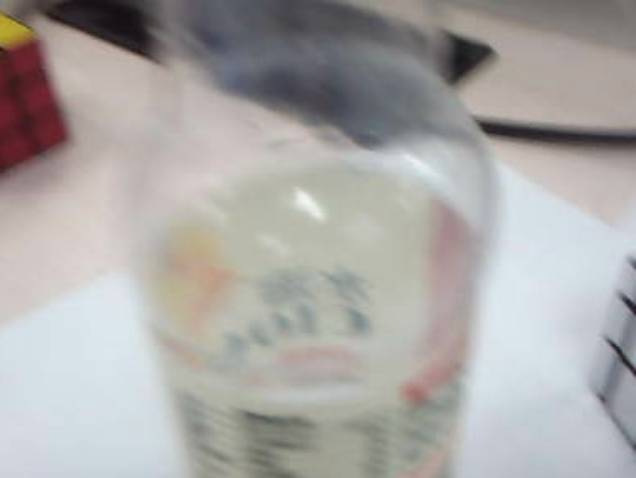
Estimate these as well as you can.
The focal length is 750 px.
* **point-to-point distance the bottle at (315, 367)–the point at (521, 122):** 276 millimetres
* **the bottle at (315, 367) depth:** 118 millimetres
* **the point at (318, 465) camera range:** 129 millimetres
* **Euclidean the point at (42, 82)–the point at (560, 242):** 237 millimetres
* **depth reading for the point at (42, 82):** 346 millimetres
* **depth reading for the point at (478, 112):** 373 millimetres
